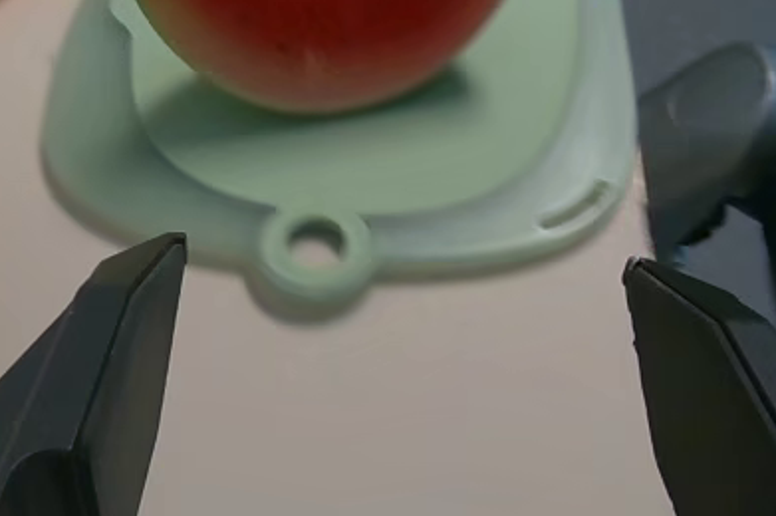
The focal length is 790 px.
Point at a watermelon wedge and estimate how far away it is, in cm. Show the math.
Position in the image: (324, 20)
Opposite edges: (159, 34), (499, 0)
Size in the image = √((499 − 159)² + (34 − 0)²) = 342 px
True size ≈ 10.8 cm
Depth = focal length × true size ÷ size in the image = 790 × 10.8 ÷ 342 = 24.9 cm
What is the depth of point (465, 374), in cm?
21.7
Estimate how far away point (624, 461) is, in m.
0.206
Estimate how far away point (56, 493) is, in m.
0.082
